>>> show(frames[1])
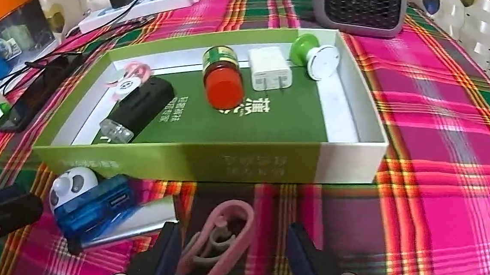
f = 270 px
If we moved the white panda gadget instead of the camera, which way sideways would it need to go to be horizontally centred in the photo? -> right
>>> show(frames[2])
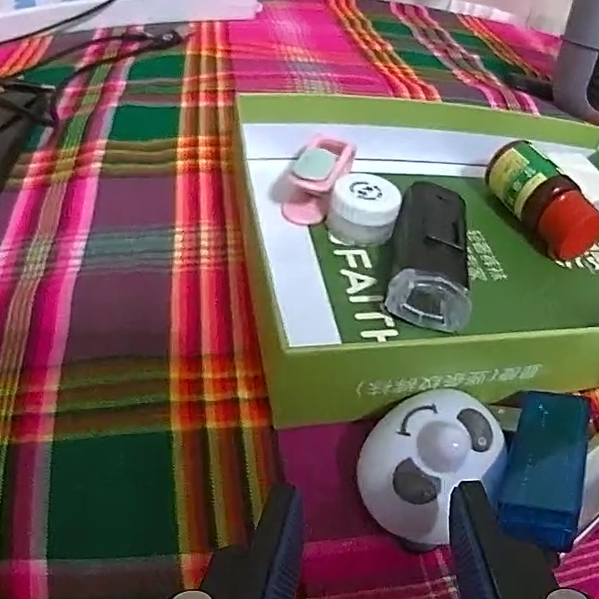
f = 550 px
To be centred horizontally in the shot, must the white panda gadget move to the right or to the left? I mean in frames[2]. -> left
